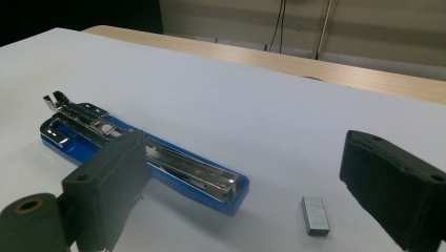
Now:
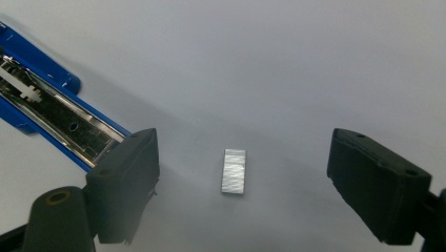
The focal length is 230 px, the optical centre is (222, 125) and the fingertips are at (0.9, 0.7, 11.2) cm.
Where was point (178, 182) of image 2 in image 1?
[266, 227]
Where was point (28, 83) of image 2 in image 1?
[151, 146]
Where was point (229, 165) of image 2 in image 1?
[311, 208]
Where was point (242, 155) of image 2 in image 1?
[318, 200]
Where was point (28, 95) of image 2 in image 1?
[152, 153]
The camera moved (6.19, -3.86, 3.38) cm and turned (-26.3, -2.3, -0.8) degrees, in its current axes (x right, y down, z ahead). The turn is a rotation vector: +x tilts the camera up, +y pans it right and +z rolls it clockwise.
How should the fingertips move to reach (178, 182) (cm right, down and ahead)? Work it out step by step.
Match in image 1: (266, 227)
Lens distortion: small
Corrected for the turn = (266, 227) rotated by (26.3, 2.3, 0.8) degrees = (271, 116)
Disparity in x = 271 - 178 = 93 px
Pixels from centre = 271 - 222 = 49 px
Depth = (focal length × move right - pixels from centre × move ahead) / disparity = (230 × 6.19 - 49 × 3.38) / 93 = (1423.7 - 165.62) / 93 = 1258.08 / 93 = 13.5 cm
Right of the camera = (x - centre x) × depth / focal length = (178 - 222) × 13.5 / 230 = -2.6 cm
Down from the camera = (y - centre y) × depth / focal length = (182 - 125) × 13.5 / 230 = 3.3 cm
Offset = (right, down, depth) - fingertips = (-2.6, 3.3, 13.5) - (0.9, 0.7, 11.2) = (-3.5, 2.6, 2.3) cm
Between the fingers? no
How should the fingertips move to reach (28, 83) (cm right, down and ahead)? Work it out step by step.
Match in image 1: (151, 146)
Lens distortion: small
Corrected for the turn = (151, 146) rotated by (26.3, 2.3, 0.8) degrees = (157, 36)
Disparity in x = 157 - 28 = 129 px
Pixels from centre = 157 - 222 = -65 px
Depth = (focal length × move right - pixels from centre × move ahead) / disparity = (230 × 6.19 - (-65) × 3.38) / 129 = (1423.7 - (-219.7)) / 129 = 1643.4 / 129 = 12.7 cm
Right of the camera = (x - centre x) × depth / focal length = (28 - 222) × 12.7 / 230 = -10.7 cm
Down from the camera = (y - centre y) × depth / focal length = (83 - 125) × 12.7 / 230 = -2.3 cm
Offset = (right, down, depth) - fingertips = (-10.7, -2.3, 12.7) - (0.9, 0.7, 11.2) = (-11.6, -3.0, 1.5) cm
Between the fingers? no
